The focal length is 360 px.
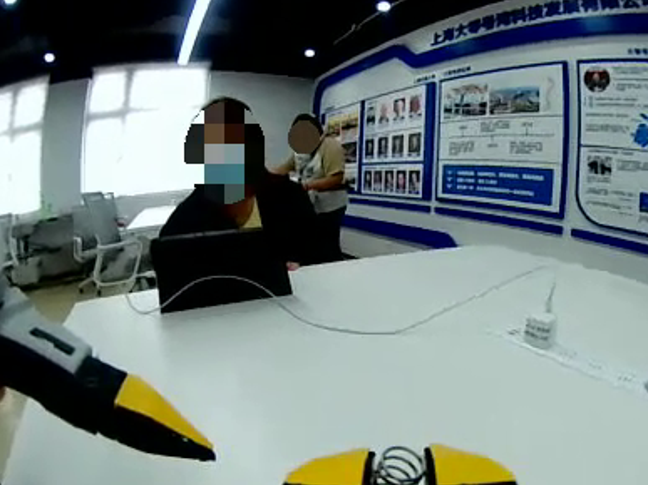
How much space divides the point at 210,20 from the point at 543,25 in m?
3.456

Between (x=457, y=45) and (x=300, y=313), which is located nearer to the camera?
(x=300, y=313)

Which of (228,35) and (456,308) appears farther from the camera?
(228,35)

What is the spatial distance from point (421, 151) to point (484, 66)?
974 millimetres

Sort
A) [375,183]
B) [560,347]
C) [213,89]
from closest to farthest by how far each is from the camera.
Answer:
[560,347], [375,183], [213,89]

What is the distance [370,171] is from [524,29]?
2.156 metres

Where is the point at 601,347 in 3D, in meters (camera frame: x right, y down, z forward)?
(0.357, 0.131, 0.337)

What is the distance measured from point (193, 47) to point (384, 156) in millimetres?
2986

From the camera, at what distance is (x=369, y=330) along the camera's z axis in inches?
17.47

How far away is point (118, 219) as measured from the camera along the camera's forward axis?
400.5cm

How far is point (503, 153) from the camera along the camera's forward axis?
221.4 cm

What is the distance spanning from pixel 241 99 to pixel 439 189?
3.122 m

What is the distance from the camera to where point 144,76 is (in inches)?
152.82

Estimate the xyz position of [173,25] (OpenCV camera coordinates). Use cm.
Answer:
(-190.8, -254.4, 330.5)

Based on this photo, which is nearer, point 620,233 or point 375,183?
point 620,233

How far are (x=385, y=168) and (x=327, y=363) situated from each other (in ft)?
10.759

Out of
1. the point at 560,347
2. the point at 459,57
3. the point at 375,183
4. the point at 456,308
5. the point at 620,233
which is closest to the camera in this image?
the point at 560,347

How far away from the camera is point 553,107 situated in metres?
1.797

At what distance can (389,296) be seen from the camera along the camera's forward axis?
57.1 centimetres

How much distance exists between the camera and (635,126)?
4.310 feet

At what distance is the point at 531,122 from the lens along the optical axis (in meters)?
1.965

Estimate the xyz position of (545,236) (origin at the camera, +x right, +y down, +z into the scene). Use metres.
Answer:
(1.432, -0.070, 1.982)

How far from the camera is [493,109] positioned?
2.242 m
